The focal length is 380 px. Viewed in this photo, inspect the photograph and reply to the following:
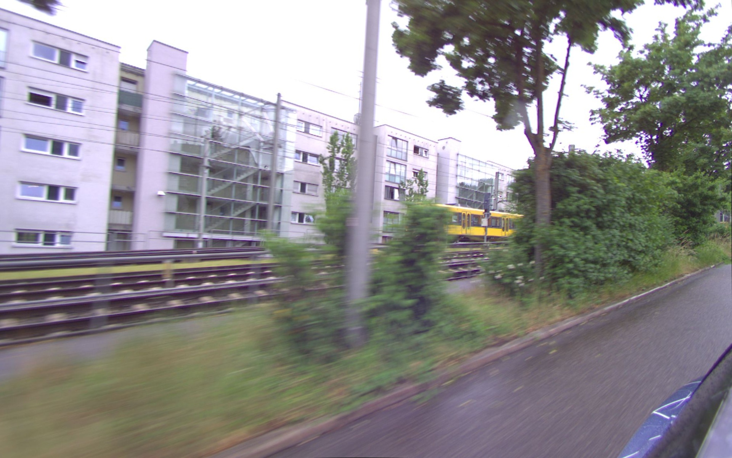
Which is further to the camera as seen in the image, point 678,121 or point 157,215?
point 157,215

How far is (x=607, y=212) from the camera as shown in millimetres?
8128

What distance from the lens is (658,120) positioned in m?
13.3

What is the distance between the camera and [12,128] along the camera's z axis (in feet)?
71.9

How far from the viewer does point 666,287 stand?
30.9ft

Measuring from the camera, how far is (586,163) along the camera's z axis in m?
8.14

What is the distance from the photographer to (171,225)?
26.8m

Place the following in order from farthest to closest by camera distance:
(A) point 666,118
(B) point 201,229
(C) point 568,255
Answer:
(B) point 201,229 → (A) point 666,118 → (C) point 568,255

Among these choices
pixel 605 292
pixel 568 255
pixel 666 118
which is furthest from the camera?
pixel 666 118

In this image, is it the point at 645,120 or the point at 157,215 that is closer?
the point at 645,120

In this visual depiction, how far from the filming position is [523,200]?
888 cm

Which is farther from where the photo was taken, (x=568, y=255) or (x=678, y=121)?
(x=678, y=121)

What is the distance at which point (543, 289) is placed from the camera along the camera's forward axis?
22.5 ft

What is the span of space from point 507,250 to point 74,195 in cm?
2692

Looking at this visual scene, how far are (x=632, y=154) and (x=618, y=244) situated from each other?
200cm

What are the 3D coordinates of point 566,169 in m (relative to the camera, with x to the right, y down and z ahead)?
(4.30, -1.10, 7.93)

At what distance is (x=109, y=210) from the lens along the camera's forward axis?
25925mm

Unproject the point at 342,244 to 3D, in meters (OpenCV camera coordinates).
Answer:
(-0.24, 0.24, 4.72)

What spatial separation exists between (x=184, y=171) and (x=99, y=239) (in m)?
8.24

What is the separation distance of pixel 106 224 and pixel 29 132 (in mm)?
6463

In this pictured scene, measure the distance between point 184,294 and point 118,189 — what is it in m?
23.4

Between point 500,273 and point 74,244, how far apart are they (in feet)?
87.3

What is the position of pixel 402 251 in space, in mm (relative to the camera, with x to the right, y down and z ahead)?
(527, 325, 4810)
